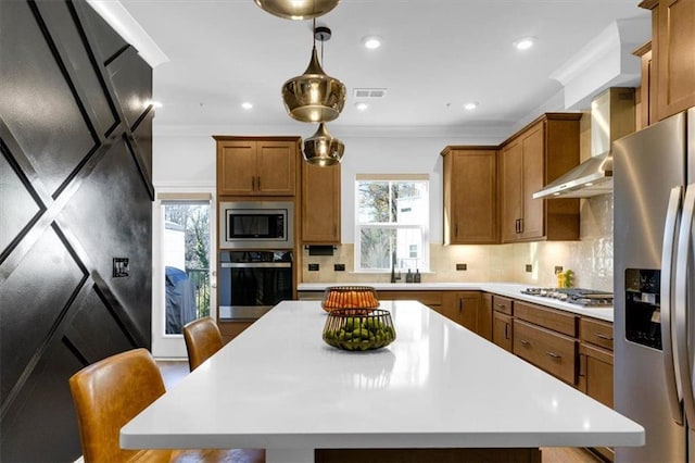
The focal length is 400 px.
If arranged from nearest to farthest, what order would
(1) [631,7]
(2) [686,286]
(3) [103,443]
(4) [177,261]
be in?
(3) [103,443], (2) [686,286], (1) [631,7], (4) [177,261]

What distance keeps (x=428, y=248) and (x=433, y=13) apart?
2971 millimetres

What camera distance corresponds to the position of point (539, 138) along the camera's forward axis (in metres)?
3.71

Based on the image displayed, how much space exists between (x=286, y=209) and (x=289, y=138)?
30.4 inches

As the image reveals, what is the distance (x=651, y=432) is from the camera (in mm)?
1854

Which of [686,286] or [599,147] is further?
[599,147]

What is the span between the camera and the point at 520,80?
12.0ft

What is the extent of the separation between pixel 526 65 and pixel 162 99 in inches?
136

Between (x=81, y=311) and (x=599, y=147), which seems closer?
(x=81, y=311)

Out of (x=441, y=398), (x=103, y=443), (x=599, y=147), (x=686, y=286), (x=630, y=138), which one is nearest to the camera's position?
(x=441, y=398)

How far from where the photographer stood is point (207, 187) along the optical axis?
4.96m

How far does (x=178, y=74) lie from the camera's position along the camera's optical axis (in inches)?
138

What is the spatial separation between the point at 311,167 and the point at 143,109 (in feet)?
6.72

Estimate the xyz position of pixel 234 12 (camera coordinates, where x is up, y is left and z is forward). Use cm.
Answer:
(140, 73, 258)

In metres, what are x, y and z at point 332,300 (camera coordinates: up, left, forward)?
(-0.35, 0.08, 2.06)

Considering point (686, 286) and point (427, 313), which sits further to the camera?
point (427, 313)

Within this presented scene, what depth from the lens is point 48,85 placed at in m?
1.98

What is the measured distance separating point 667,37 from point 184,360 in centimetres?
523

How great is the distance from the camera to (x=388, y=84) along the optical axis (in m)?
3.72

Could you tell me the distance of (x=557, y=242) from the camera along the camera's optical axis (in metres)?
4.02

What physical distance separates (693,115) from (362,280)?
368cm

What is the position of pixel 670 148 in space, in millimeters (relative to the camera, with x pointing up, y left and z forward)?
(367, -1426, 1778)

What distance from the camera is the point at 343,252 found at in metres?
5.04
